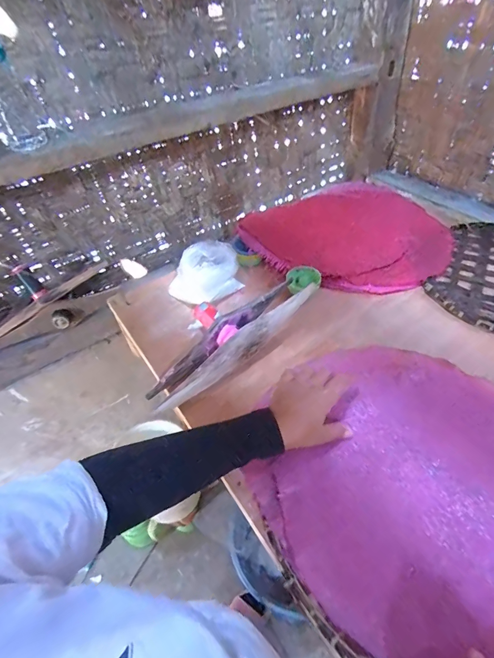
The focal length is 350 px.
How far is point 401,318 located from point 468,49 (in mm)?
692

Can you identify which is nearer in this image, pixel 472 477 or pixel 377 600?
pixel 377 600

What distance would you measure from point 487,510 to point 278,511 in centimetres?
22.9

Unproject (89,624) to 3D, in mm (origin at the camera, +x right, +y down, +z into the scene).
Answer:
(-102, 192, 229)

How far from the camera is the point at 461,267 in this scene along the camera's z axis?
0.666 metres

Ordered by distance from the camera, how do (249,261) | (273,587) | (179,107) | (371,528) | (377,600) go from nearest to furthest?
(377,600) < (371,528) < (249,261) < (179,107) < (273,587)

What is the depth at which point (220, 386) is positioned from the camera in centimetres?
53.6

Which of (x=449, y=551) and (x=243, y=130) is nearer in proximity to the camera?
(x=449, y=551)

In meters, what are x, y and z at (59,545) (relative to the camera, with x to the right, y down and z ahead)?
(-0.146, 0.169, 0.274)

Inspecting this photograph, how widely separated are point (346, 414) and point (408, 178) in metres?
0.874

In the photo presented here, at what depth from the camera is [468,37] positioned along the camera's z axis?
30.98 inches

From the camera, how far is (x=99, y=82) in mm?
703

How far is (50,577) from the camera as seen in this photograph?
0.246m

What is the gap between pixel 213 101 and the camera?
0.804 meters

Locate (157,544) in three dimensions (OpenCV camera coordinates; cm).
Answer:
(-29.7, 71.4, 116.3)

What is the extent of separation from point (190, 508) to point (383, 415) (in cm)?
79.3

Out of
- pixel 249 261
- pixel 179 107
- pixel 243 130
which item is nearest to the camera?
pixel 249 261

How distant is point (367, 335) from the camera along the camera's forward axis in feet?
1.939

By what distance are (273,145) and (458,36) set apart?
1.532 feet

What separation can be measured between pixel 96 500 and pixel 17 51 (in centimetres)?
73.5

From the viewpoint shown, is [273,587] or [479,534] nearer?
[479,534]

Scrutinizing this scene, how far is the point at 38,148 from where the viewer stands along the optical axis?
0.642 m

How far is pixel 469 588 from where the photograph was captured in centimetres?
34.0
